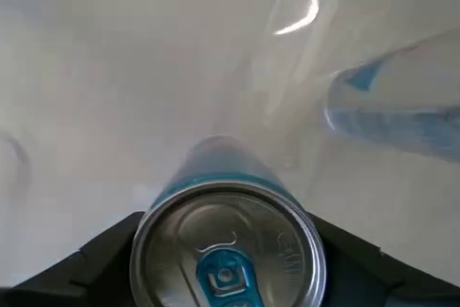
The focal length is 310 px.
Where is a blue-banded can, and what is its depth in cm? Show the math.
Position in the image: (228, 265)
Endpoints: (135, 239), (319, 239)
Size in pixels = 319 − 135 = 184 px
Real size ≈ 4.7 cm
Depth = focal length × real size / size in pixels = 310 × 4.7 / 184 = 7.9 cm
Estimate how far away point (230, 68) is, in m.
0.207
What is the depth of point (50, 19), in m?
0.211
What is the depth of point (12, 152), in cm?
23.5
